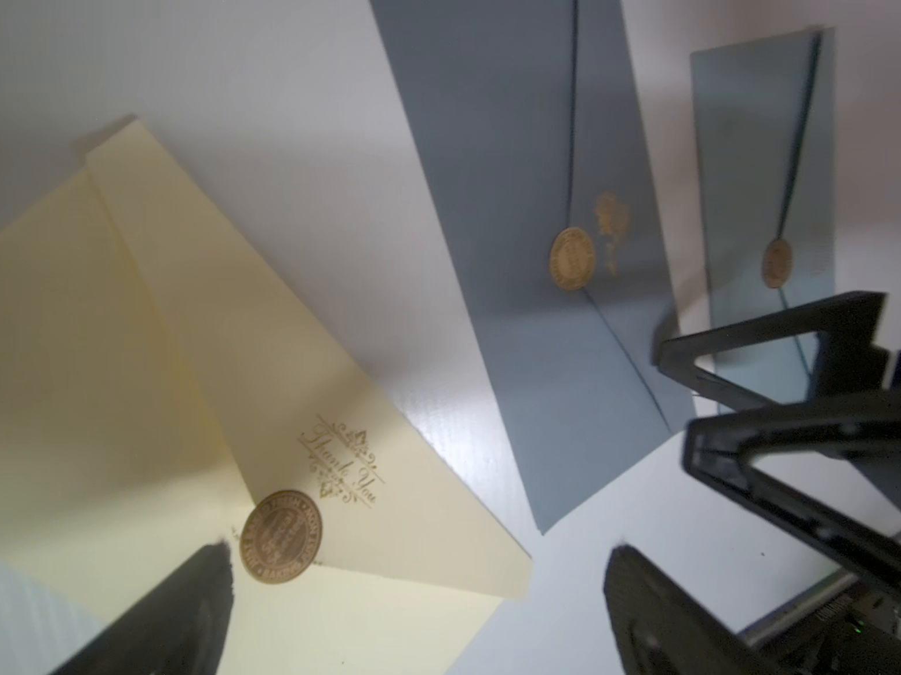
An arm moving in from the image's right side grabs the first object it reaches horizontally. Which is it, the blue-grey envelope at [515, 76] or the cream envelope at [113, 353]?
=> The blue-grey envelope.
If the blue-grey envelope at [515, 76] and the cream envelope at [113, 353] were packed in a box in reverse order from how the photo shows them, which side would the cream envelope at [113, 353] be on, left or right?
=> Right.
